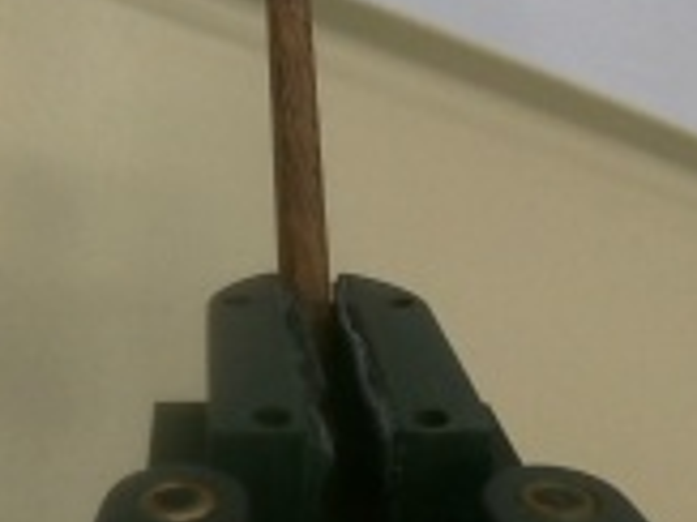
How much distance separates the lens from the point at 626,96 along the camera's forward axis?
333mm

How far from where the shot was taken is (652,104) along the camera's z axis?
0.341 metres

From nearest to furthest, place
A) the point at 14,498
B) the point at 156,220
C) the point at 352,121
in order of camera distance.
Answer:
1. the point at 14,498
2. the point at 156,220
3. the point at 352,121

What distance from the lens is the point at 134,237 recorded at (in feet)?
0.559

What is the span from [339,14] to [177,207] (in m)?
0.086

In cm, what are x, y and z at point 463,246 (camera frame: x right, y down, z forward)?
(2.7, -0.3, 22.8)

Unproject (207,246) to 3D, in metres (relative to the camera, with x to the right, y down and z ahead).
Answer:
(-0.028, -0.003, 0.180)

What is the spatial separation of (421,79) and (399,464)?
19.3cm

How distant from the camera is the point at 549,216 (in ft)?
0.841

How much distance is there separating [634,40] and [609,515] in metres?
0.321

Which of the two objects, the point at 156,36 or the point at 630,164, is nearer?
the point at 156,36

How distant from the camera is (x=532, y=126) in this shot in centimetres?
27.8

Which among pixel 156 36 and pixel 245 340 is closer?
pixel 245 340

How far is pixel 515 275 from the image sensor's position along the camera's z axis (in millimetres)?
233

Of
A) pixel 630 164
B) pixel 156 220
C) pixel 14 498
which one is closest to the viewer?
pixel 14 498

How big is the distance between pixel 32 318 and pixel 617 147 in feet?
0.668

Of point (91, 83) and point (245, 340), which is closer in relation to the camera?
point (245, 340)

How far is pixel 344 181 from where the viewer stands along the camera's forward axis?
0.708 feet

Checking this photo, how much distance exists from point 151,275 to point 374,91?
0.097 meters

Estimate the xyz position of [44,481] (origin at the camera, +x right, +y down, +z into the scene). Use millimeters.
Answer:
(-46, 33, 134)

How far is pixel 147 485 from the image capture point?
2.81 inches

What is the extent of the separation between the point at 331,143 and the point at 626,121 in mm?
114

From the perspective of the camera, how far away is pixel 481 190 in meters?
0.245
